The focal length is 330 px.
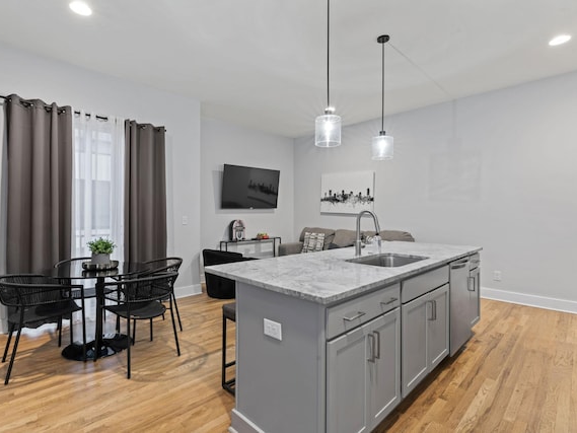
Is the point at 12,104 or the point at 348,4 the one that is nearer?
the point at 348,4

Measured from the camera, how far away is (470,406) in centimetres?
210

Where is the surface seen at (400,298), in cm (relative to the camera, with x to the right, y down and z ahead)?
(65, 48, 191)

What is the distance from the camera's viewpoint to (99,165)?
370 cm

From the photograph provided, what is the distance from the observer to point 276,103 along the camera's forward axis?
4.89 metres

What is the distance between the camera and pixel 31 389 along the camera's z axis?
7.14 ft

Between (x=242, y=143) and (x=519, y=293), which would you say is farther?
(x=242, y=143)

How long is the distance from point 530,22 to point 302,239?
4.75m

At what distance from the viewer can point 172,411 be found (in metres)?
2.00

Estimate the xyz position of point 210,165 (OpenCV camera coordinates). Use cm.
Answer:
(-136, -88, 562)

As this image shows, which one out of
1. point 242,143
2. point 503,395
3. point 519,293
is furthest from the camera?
point 242,143

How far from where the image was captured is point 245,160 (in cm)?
616

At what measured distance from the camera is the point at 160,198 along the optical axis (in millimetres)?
4195

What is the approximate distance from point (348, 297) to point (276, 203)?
5.22 meters

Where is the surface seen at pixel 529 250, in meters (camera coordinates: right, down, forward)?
(3.04, 0.44, 4.21)

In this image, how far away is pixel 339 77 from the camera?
3912 millimetres

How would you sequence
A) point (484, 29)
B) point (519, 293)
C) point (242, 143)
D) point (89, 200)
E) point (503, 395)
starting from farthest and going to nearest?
point (242, 143), point (519, 293), point (89, 200), point (484, 29), point (503, 395)

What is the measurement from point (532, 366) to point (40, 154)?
4.77 metres

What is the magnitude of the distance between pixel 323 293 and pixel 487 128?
14.1ft

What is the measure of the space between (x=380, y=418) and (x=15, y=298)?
2.62m

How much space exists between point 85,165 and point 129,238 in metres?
0.95

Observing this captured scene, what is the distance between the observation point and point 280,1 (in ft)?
8.22

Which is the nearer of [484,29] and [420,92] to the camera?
[484,29]
